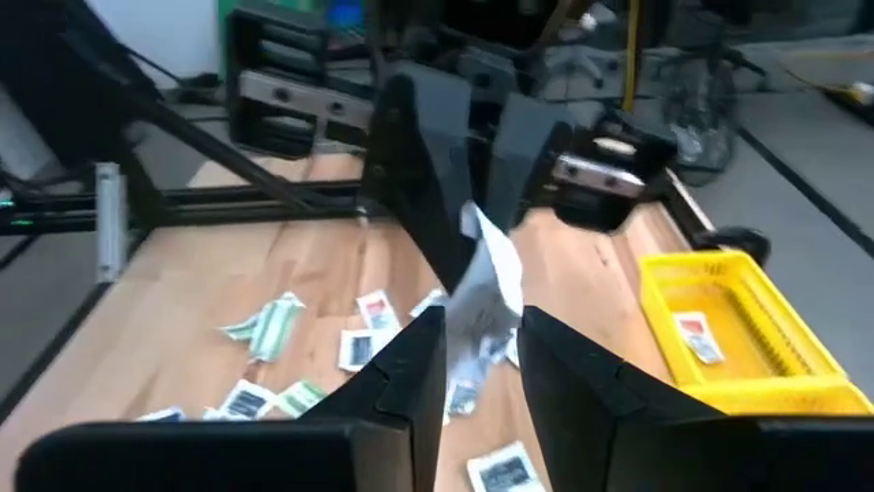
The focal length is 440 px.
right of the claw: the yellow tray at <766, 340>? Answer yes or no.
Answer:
yes
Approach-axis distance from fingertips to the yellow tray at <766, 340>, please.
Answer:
Roughly 0.263 m.
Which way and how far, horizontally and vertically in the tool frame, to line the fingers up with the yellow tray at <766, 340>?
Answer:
0.292 m to the right, 0.174 m down.
